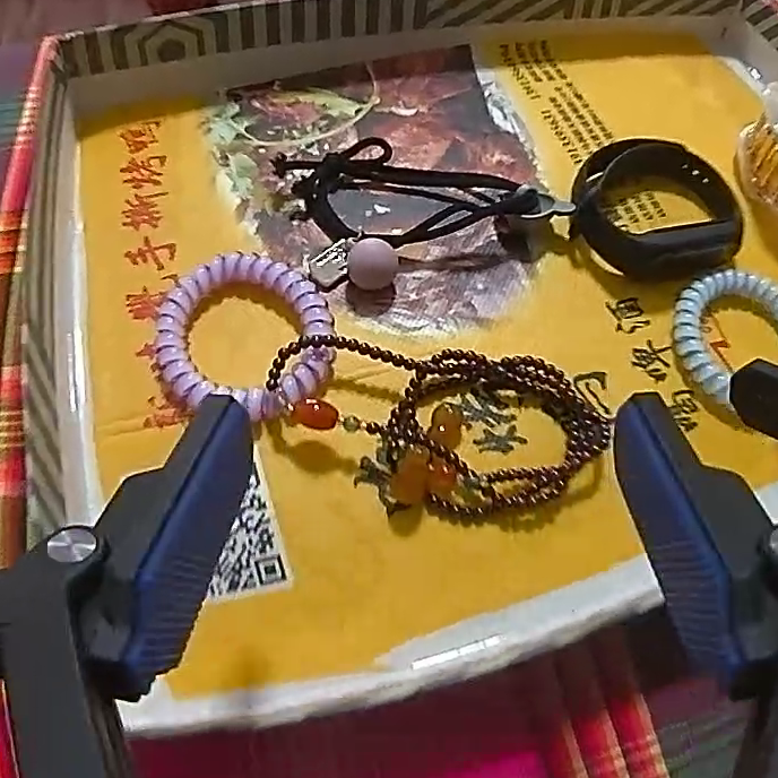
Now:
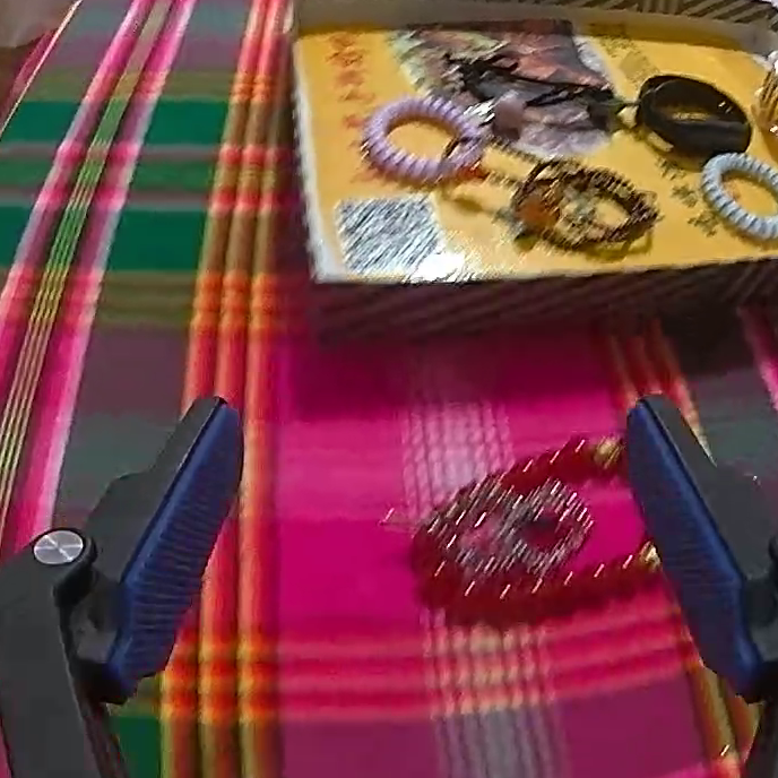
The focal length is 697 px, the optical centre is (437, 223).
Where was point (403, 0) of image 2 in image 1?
[219, 57]
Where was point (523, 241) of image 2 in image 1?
[400, 517]
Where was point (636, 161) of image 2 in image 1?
[574, 309]
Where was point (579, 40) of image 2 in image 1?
[484, 75]
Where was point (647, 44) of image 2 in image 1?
[581, 68]
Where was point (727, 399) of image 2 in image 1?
[705, 708]
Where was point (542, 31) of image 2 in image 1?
[429, 68]
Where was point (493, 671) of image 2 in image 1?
out of view
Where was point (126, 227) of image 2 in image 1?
out of view
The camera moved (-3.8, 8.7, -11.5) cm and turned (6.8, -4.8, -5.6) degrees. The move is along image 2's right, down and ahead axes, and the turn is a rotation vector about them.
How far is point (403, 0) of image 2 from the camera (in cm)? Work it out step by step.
In image 1: (219, 57)
Lens distortion: too large to triangulate
Depth by eye: about 38.7 cm
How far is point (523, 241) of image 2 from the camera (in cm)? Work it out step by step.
In image 1: (400, 517)
Lens distortion: too large to triangulate
Depth by eye: about 27.4 cm
